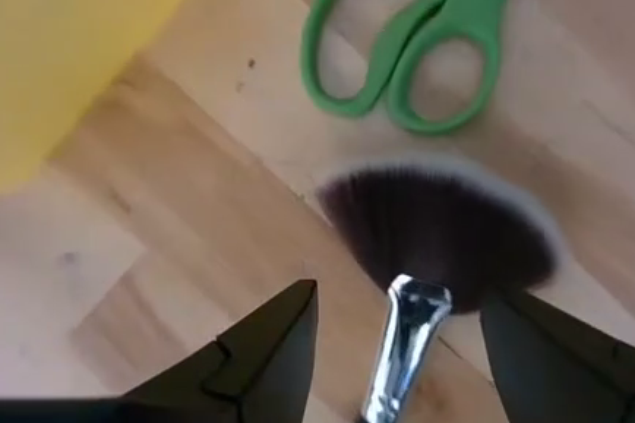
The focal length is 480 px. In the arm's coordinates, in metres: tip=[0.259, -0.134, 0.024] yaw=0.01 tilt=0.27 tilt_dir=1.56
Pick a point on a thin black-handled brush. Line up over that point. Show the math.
Thin black-handled brush: pixel (449, 234)
Where the gripper would land: (394, 270)
Offset right in the image ≈ 0.016 m
Offset up in the image ≈ 0.011 m
Image right, in the arm's axes = (cos(yaw), sin(yaw)) = (cos(0.01), sin(0.01)) = (1.000, 0.010)
Image up, in the arm's axes = (-sin(yaw), cos(yaw)) = (-0.010, 1.000)
Move = offset right · image right + offset up · image up = 0.016 · (1.000, 0.010) + 0.011 · (-0.010, 1.000) = (0.016, 0.011) m
New position = tip + move = (0.259, -0.134) + (0.016, 0.011) = (0.275, -0.123) m
Distance to move = √(0.016² + 0.011²) = 0.019 m
Lined up already (within 0.02 m)? 0.019 < 0.02, so yes
